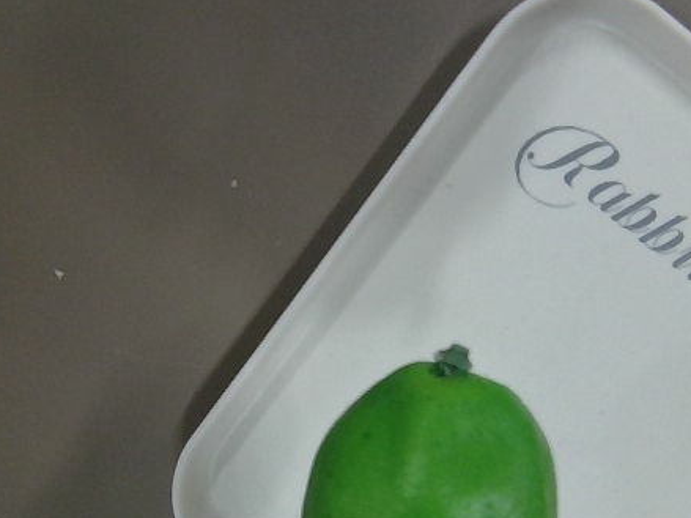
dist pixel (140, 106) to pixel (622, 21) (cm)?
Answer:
Just about 14.5 cm.
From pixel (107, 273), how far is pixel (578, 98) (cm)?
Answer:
roughly 15.6 cm
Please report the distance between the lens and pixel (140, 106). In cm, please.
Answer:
Approximately 22.6 cm.
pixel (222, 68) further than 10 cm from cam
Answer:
yep
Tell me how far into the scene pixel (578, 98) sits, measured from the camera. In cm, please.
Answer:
22.3 cm.
